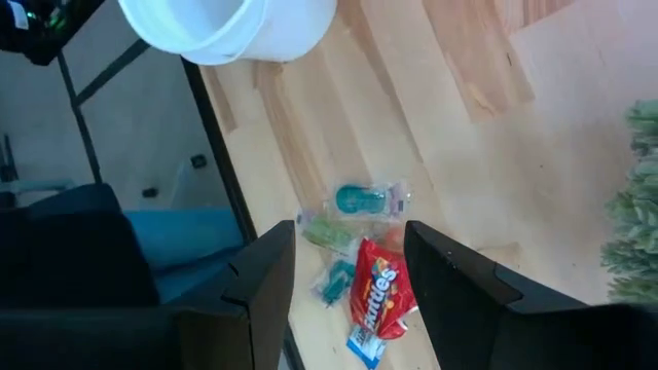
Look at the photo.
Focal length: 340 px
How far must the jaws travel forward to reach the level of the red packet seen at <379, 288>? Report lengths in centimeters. around 12.3 centimeters
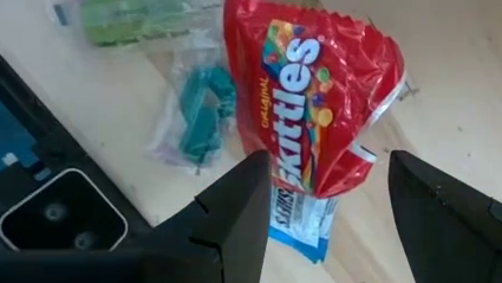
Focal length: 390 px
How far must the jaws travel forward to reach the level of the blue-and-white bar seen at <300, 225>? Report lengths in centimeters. around 3.7 centimeters
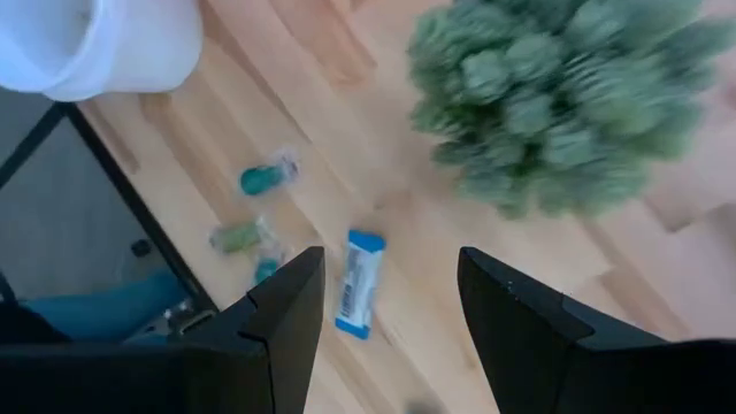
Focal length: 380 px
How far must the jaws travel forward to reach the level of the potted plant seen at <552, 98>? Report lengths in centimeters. around 6.6 centimeters
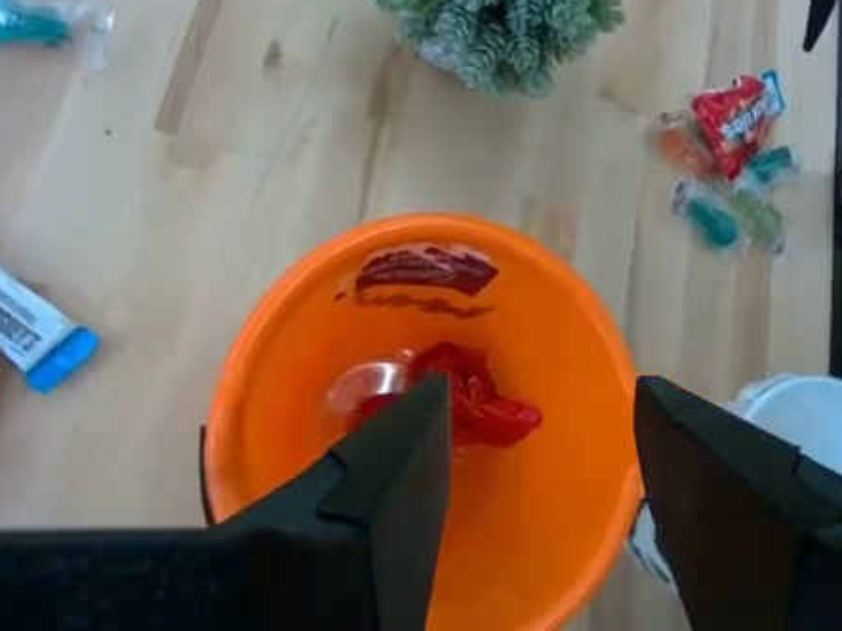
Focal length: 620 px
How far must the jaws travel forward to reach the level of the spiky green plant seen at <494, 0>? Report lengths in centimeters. around 23.8 centimeters
